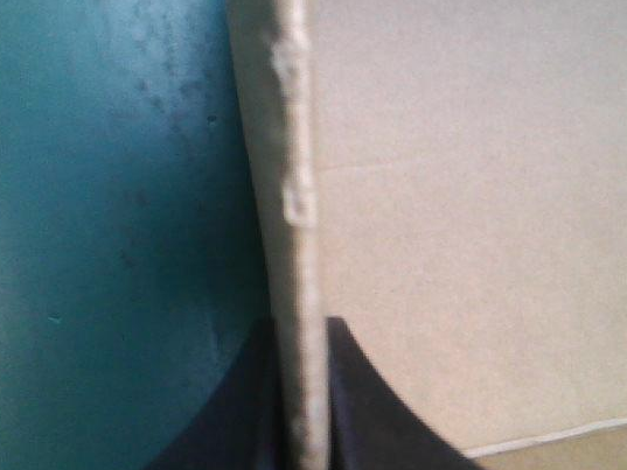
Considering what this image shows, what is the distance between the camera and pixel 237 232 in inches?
7.27

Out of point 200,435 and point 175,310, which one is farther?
point 175,310

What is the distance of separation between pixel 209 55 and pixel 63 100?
4.5 cm

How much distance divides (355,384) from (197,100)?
0.114 m

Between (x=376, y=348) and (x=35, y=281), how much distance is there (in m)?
0.110

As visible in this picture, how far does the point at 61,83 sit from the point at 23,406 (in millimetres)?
99

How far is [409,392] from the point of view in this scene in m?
0.203

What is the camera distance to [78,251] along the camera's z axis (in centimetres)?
17.4

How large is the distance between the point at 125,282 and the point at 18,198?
0.040 meters

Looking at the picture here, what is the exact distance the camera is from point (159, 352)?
0.186 metres

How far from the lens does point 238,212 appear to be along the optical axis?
0.603 ft

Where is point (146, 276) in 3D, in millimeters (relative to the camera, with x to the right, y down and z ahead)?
(-52, 13, 180)

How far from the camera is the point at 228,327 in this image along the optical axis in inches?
7.47

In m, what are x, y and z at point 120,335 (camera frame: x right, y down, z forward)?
(-0.060, 0.031, 0.182)

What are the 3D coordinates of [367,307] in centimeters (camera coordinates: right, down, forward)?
(1.8, 2.4, 19.4)

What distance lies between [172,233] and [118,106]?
1.64 inches

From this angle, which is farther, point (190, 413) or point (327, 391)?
point (190, 413)

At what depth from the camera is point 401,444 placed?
0.074m

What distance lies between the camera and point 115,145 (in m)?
0.171

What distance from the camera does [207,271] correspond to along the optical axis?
0.185 m

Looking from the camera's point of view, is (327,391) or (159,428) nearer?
(327,391)
